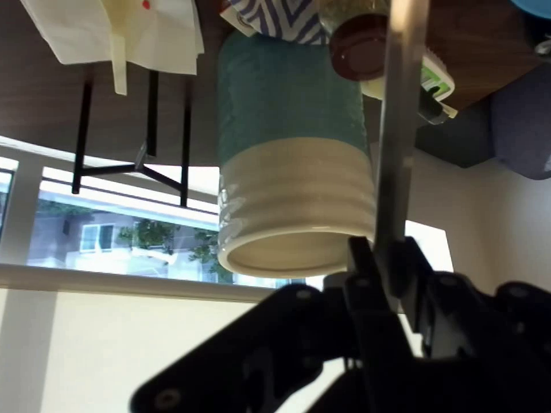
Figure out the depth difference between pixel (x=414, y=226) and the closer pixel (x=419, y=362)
1227 millimeters.
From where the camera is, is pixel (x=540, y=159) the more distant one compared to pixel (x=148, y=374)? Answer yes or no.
Yes.
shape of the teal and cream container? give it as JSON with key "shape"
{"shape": "cylinder"}
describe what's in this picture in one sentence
An upside-down view of a dark tabletop with a two-tone ceramic container, a jar and papers near a window, with a black gripper and a metallic rod in the foreground.
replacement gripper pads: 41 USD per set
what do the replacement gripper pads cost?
41 USD per set
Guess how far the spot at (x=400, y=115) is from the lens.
137 millimeters.
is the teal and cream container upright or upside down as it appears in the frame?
It appears upside down, with its rim toward the bottom of the frame.
